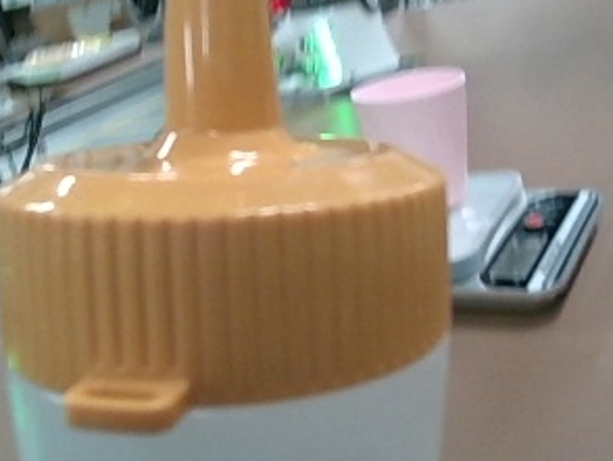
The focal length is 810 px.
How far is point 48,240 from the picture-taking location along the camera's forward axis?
79mm

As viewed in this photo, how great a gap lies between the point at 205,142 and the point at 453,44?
1.21 meters

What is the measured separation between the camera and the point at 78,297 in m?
0.08

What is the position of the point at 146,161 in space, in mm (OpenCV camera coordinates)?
(-17, -7, 87)

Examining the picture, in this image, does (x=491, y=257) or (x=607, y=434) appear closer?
(x=607, y=434)

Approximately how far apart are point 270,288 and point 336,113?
948mm

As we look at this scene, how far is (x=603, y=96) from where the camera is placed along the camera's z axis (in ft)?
2.67

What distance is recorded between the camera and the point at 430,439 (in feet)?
0.31

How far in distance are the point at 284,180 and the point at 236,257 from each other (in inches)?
0.43

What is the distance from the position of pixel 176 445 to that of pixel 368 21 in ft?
3.57

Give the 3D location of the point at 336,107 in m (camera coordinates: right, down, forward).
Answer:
(0.039, -0.158, 1.035)

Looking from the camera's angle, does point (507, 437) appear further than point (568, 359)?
No

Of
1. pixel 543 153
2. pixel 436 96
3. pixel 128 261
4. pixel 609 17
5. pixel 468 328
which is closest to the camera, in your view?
pixel 128 261

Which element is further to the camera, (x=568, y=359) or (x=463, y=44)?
(x=463, y=44)

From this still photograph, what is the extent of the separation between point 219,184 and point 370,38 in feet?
3.55

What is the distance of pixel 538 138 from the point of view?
0.74 meters

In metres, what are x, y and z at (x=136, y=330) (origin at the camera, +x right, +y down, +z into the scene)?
(-0.016, 0.009, 0.076)

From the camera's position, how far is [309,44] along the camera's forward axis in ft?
3.64

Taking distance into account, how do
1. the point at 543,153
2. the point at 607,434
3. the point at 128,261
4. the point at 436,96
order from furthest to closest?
the point at 543,153 > the point at 436,96 > the point at 607,434 > the point at 128,261

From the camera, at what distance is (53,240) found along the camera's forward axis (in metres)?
0.08

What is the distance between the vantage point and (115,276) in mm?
76

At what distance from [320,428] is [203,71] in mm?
42

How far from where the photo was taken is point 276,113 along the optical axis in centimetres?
9.6
